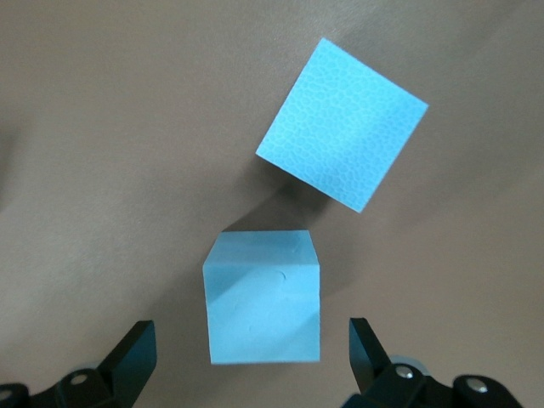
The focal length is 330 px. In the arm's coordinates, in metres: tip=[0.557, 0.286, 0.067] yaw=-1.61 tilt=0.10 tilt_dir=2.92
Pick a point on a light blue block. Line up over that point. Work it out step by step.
Light blue block: at (344, 122)
Spot straight below the gripper: (253, 318)
Error right in the picture ≈ 0.044 m
Error up in the picture ≈ 0.098 m
Picture right, in the arm's axes = (cos(yaw), sin(yaw)) = (cos(-1.61), sin(-1.61)) = (-0.039, -0.999)
Picture up, in the arm's axes = (-sin(yaw), cos(yaw)) = (0.999, -0.039)
Move = error right · picture right + error up · picture up = 0.044 · (-0.039, -0.999) + 0.098 · (0.999, -0.039) = (0.096, -0.048) m
New position = tip + move = (0.557, 0.286) + (0.096, -0.048) = (0.653, 0.238) m
Length of the move = √(0.096² + (-0.048)²) = 0.107 m
Lined up before moving (within 0.02 m)? 0.107 ≥ 0.02, so no
